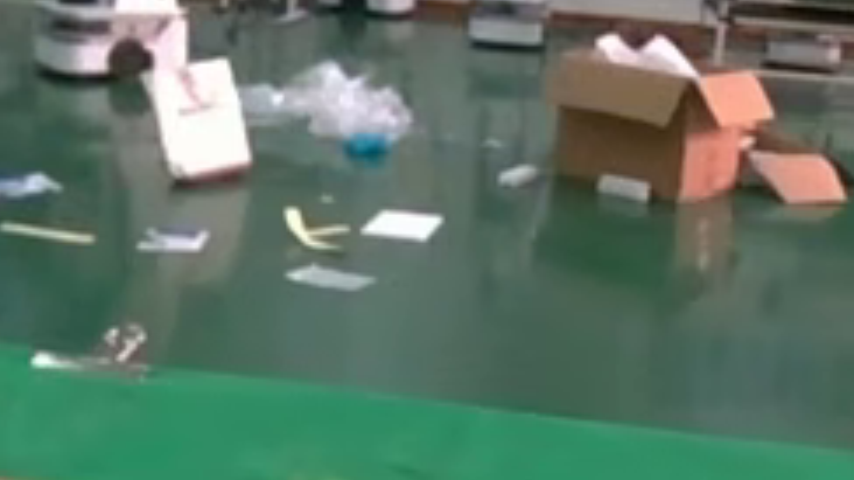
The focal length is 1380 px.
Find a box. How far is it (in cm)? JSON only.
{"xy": [631, 120], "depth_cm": 438.1}
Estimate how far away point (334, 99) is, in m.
5.128
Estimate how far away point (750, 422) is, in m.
2.978
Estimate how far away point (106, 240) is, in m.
3.699
